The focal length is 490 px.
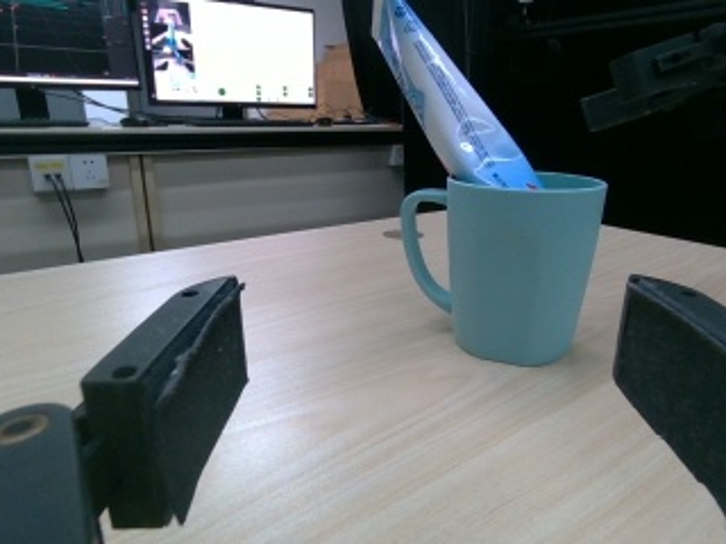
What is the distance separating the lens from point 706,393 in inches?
2.86

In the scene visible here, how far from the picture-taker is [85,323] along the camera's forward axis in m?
0.336

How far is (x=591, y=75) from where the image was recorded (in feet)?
3.456

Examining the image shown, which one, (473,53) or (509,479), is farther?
(473,53)

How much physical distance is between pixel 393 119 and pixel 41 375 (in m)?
1.627

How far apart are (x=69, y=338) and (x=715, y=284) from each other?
1.637 feet

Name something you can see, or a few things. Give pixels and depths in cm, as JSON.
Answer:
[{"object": "teal mug", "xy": [518, 273], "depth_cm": 25.7}]

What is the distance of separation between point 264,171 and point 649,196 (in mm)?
1105

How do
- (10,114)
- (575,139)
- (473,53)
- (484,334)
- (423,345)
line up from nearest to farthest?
(484,334)
(423,345)
(575,139)
(473,53)
(10,114)

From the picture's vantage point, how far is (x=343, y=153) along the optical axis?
1.745m

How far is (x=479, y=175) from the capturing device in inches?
11.20

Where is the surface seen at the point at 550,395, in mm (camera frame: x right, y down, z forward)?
(96, 63, 247)

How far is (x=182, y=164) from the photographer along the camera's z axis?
144.2 centimetres

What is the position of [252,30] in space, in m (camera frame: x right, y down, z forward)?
(-0.377, -0.832, 1.703)

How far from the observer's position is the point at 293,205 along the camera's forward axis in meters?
1.692

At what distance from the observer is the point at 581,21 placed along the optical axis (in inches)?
41.22

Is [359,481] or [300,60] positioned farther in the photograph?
[300,60]

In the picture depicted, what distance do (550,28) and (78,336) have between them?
3.883 feet
